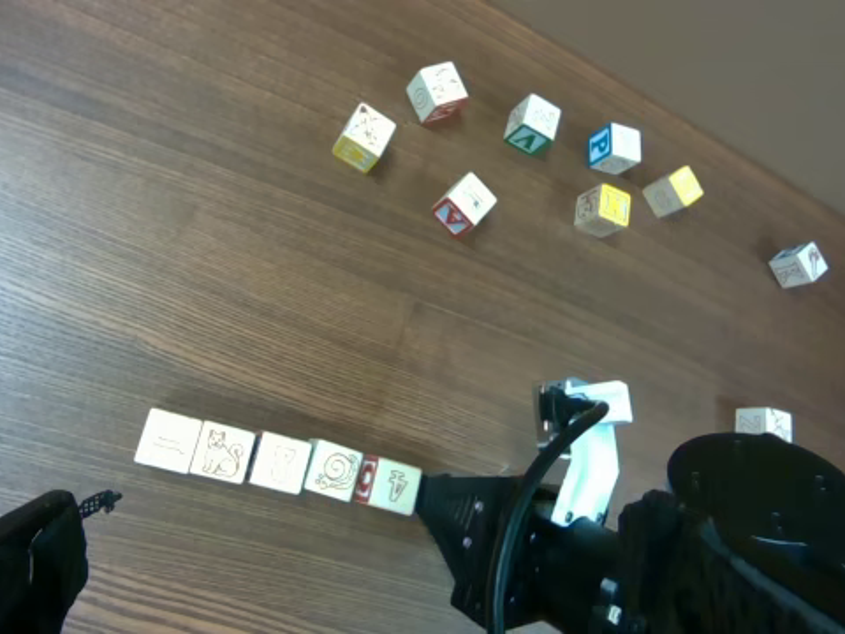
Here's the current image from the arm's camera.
To put the yellow cube seen at 602,203 dead centre, is aiming the camera a bit more to the left the correct fix?
no
In a left-right flipped copy of this picture, which side would the yellow cube seen at 602,203 be on relative to the white cube seen at 798,265, right or left?
right
Cutting a strip off one side of this photo to lose the green-marked cube seen at 532,122 but keep the white cube seen at 798,265, which side should I cut, left or right?
left
